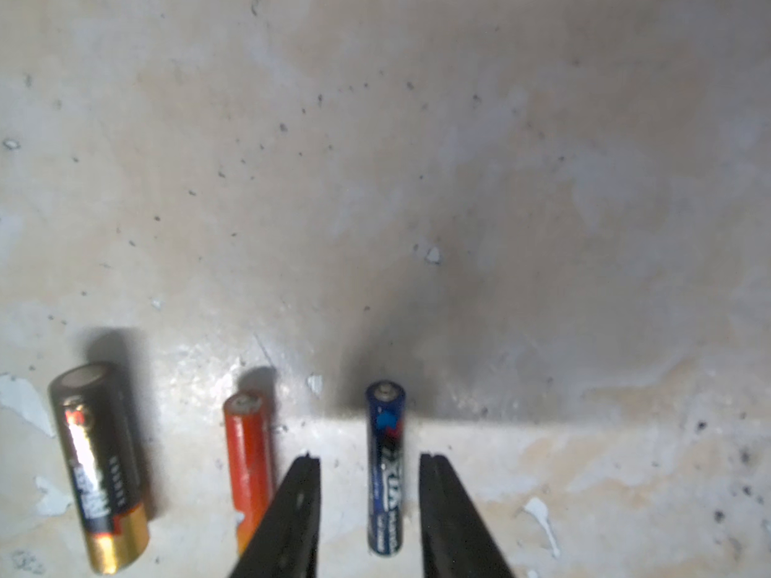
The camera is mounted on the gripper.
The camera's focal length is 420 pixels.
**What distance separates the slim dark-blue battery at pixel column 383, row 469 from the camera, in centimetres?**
10.2 centimetres.

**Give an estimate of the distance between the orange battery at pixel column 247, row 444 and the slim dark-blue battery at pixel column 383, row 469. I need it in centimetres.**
Approximately 3.4 centimetres.

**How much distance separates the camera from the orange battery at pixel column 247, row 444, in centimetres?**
The camera is 10.0 centimetres from the orange battery at pixel column 247, row 444.

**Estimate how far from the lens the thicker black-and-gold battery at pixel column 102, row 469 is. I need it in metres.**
Around 0.099 metres.

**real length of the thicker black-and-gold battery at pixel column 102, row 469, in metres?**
Maybe 0.049 metres.

